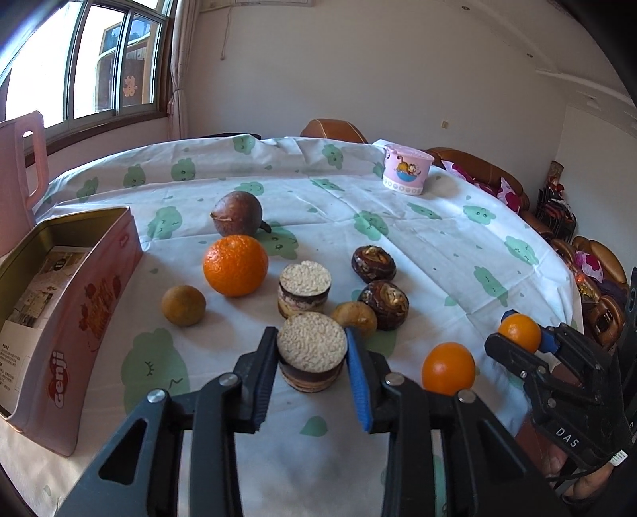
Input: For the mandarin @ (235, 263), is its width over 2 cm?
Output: Yes.
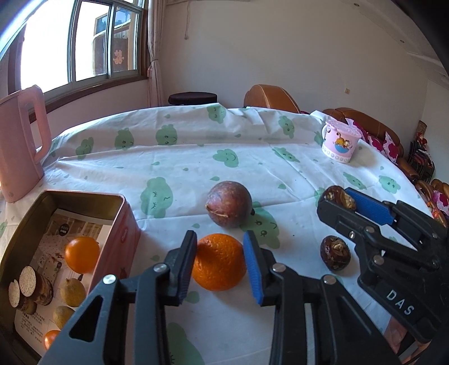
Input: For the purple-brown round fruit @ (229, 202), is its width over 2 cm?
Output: Yes.
